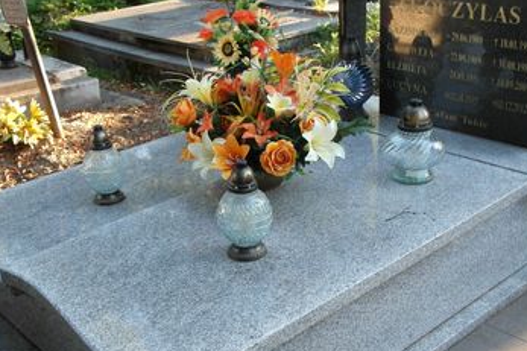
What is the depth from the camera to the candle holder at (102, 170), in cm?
224.3
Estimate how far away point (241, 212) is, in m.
1.789
